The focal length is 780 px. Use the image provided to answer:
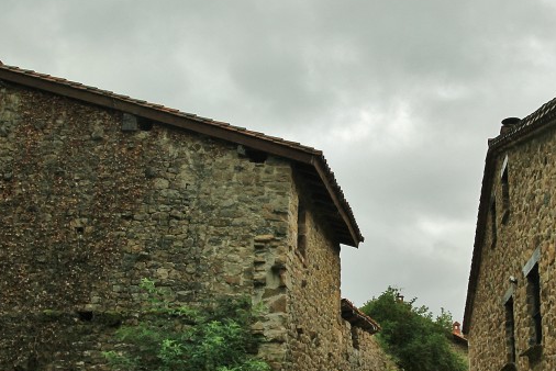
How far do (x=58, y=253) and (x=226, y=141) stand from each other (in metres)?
2.76

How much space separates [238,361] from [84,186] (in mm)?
3483

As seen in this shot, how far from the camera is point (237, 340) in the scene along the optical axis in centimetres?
996

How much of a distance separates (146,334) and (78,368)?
1198 mm

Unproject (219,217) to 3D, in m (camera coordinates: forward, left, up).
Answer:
(10.80, 0.79, -0.45)

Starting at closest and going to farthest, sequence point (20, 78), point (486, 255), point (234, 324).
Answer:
point (234, 324), point (20, 78), point (486, 255)

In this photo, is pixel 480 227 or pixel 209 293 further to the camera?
pixel 480 227

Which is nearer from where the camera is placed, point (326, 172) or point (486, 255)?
point (326, 172)

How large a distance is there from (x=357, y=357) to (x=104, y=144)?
27.9ft

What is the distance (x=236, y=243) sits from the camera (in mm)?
10635

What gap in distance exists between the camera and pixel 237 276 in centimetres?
1051

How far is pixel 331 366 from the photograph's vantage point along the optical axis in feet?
45.6

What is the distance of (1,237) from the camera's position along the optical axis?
1134cm

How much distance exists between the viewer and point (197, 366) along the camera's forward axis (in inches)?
379

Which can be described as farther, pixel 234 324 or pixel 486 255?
pixel 486 255

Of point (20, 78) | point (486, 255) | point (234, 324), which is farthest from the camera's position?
point (486, 255)

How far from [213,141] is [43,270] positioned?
2.92 m

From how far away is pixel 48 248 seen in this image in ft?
36.5

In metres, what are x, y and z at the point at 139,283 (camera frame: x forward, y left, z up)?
(10.72, 1.85, -1.33)

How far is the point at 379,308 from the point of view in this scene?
3376cm

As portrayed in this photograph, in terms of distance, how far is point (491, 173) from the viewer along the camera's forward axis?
41.3ft

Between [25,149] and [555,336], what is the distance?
778 cm

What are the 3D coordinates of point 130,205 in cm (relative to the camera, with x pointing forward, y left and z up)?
(1106, 202, -29)
